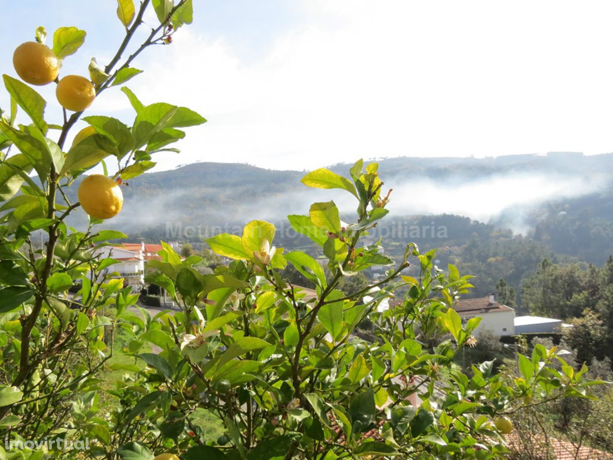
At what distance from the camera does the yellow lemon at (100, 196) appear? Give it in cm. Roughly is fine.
69 cm

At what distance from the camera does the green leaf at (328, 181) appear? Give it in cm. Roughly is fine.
69 cm

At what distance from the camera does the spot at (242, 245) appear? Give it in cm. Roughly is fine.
70 cm

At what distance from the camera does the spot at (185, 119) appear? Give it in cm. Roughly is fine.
69 cm

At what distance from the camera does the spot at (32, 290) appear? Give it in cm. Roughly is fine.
69 cm

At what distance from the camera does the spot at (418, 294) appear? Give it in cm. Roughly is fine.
76 cm

